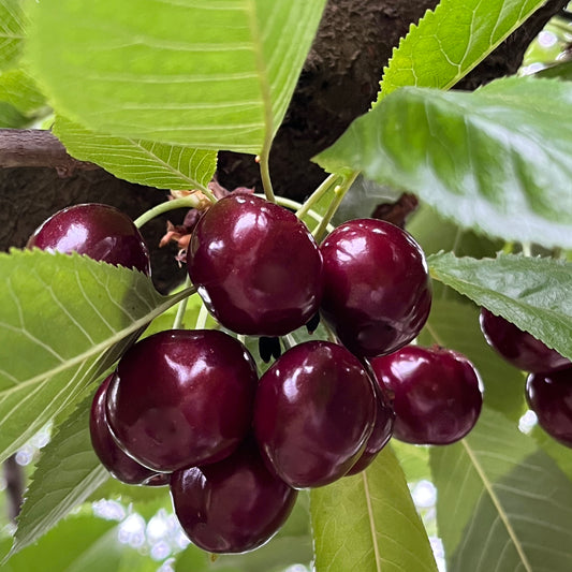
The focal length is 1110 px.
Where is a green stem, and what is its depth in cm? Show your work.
Location: (334, 205)
Edge pixels: (316, 240), (354, 171)
Size in pixels = sqrt((354 - 316)^2 + (240 - 171)^2) = 79 px
True size: about 1.5 cm
Depth = focal length * true size / size in pixels = 1110 * 1.5 / 79 = 21.1 cm
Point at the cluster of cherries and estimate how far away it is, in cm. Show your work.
Location: (305, 383)
Edge pixels: (99, 390), (459, 354)
Size in pixels = sqrt((459 - 99)^2 + (390 - 354)^2) = 362 px
True size: about 6.3 cm
Depth = focal length * true size / size in pixels = 1110 * 6.3 / 362 = 19.3 cm
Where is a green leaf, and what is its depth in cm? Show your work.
Location: (140, 158)
Edge pixels: (54, 132), (210, 175)
Size in pixels = sqrt((210 - 54)^2 + (175 - 132)^2) = 162 px
True size: about 3.1 cm
Depth = focal length * true size / size in pixels = 1110 * 3.1 / 162 = 21.2 cm
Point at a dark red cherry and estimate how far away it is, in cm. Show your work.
Location: (182, 398)
Edge pixels: (116, 438), (251, 357)
Size in pixels = sqrt((251 - 116)^2 + (438 - 357)^2) = 157 px
True size: about 2.7 cm
Depth = focal length * true size / size in pixels = 1110 * 2.7 / 157 = 19.1 cm
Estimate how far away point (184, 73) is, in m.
0.167
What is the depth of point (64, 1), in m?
0.156
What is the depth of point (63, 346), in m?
0.183
